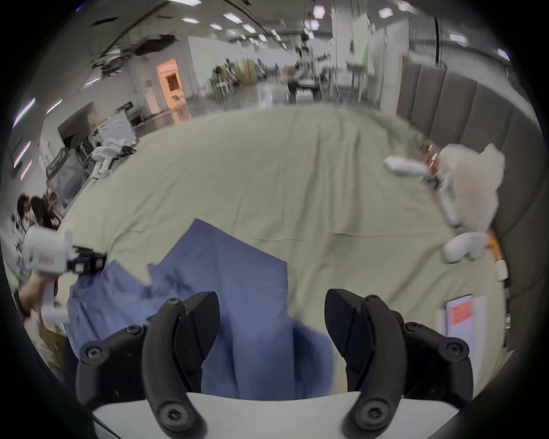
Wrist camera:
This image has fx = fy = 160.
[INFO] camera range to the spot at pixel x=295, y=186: 27 centimeters
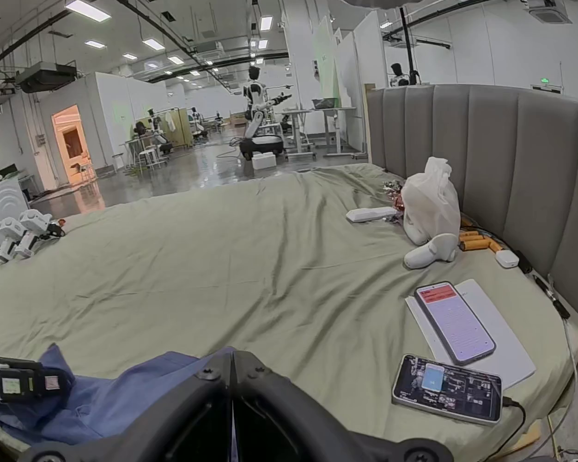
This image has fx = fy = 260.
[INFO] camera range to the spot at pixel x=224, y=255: 58 centimeters
